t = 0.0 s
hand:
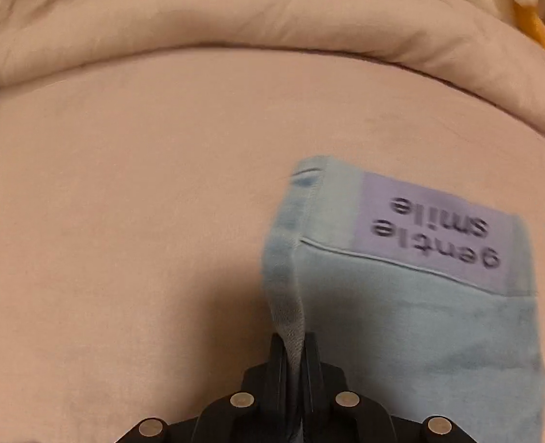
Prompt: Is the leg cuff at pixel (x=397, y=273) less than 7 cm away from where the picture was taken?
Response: nope

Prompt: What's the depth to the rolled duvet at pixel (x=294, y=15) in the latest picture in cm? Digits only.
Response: 24.5

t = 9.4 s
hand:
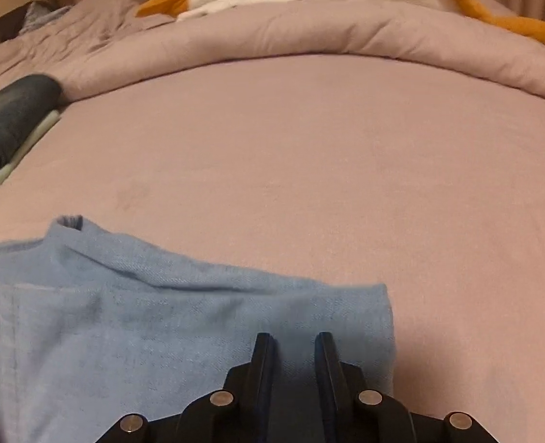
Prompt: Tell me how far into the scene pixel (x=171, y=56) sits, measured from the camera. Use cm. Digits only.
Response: 49.7

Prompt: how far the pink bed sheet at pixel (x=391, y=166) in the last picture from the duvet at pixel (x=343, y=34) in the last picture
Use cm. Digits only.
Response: 30.4

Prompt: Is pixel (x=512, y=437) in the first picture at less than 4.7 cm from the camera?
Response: nope

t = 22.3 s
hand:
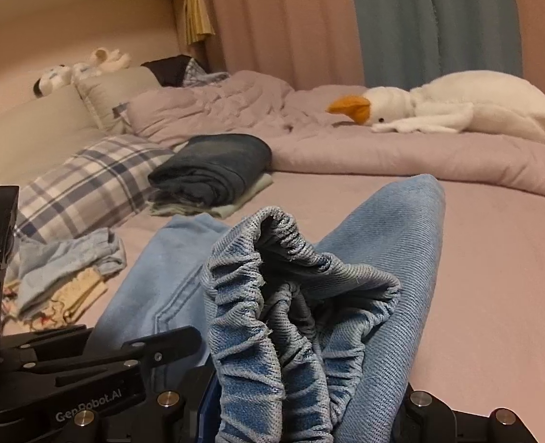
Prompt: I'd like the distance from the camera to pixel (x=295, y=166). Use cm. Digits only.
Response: 66.1

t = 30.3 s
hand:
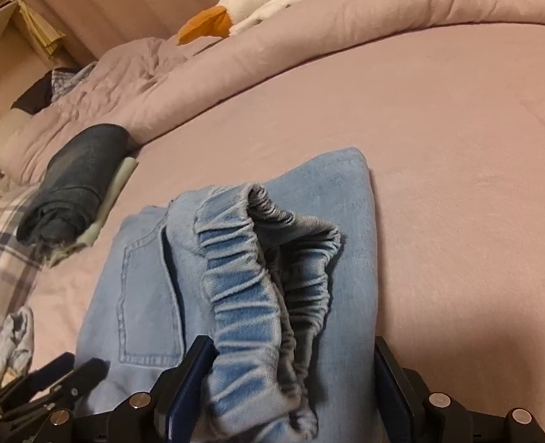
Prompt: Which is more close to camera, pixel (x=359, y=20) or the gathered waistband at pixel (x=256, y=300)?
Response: gathered waistband at pixel (x=256, y=300)

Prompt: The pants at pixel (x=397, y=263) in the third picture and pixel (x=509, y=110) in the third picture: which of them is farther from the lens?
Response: pixel (x=509, y=110) in the third picture

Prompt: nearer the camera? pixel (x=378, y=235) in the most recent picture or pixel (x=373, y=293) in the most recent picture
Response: pixel (x=373, y=293) in the most recent picture

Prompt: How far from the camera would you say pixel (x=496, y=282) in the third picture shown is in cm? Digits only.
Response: 26.3

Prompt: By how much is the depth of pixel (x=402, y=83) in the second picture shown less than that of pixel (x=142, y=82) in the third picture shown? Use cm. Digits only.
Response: 68.8

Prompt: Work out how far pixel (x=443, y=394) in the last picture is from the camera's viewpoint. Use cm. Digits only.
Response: 6.5

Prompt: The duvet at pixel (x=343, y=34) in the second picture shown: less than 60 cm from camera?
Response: yep

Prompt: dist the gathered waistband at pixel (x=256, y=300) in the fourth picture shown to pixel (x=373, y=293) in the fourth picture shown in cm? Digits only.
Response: 5.1

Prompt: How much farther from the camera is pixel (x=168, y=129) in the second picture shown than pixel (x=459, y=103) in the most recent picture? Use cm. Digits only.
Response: 18.7

